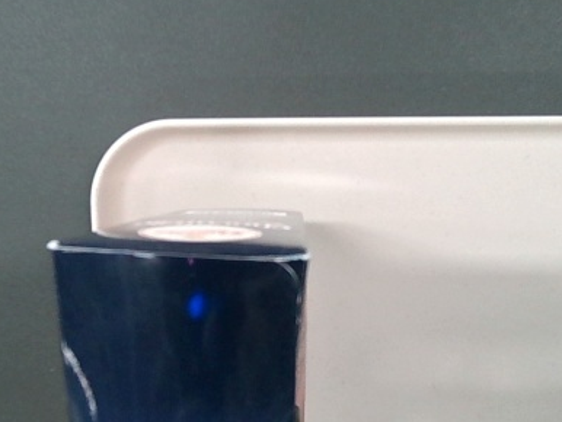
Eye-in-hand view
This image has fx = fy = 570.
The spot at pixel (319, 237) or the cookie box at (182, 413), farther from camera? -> the spot at pixel (319, 237)
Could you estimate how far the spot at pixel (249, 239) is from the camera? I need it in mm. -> 201 mm
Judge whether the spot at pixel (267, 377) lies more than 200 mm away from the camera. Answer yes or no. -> no
